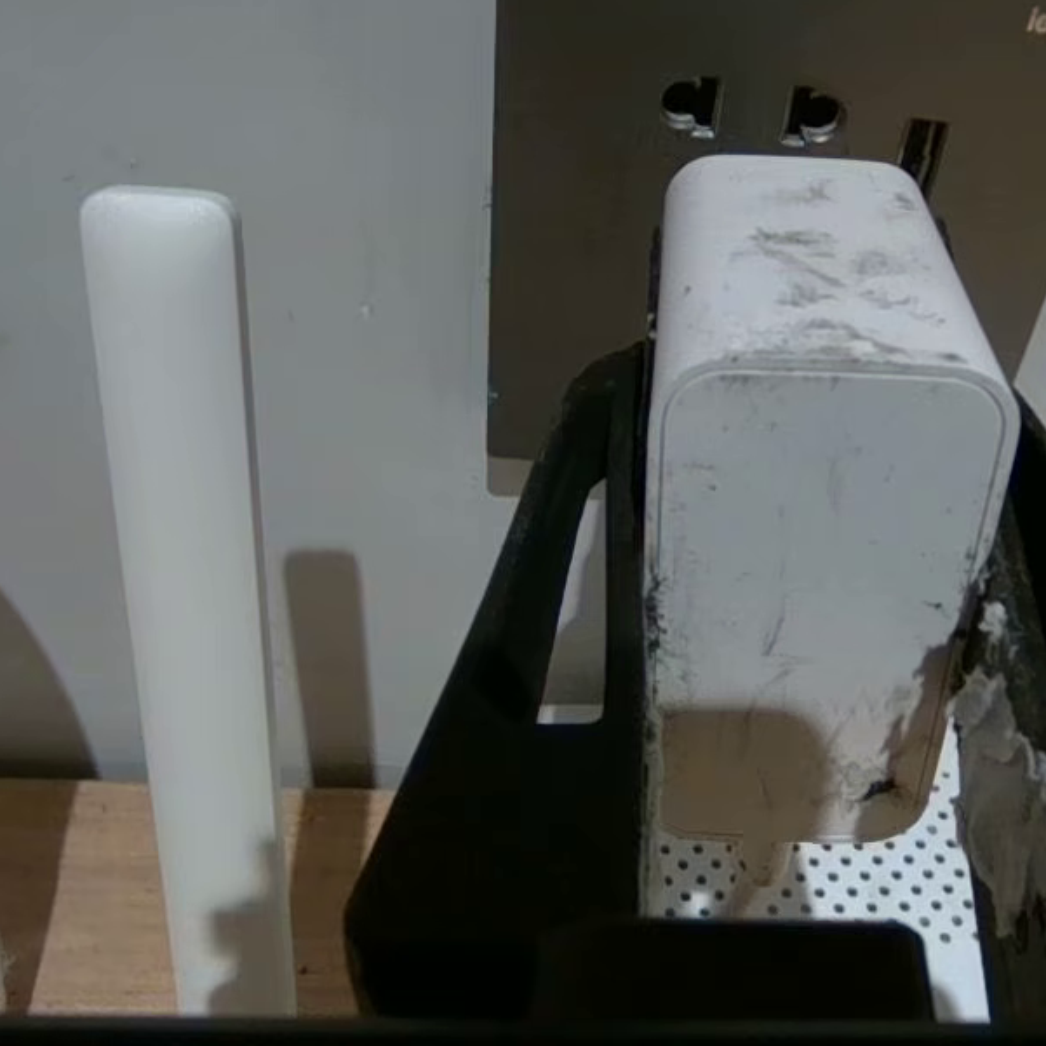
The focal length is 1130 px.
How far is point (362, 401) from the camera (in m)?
0.19
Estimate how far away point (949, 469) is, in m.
0.09
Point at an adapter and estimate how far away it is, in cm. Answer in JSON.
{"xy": [824, 491], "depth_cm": 9.3}
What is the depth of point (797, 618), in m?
0.10
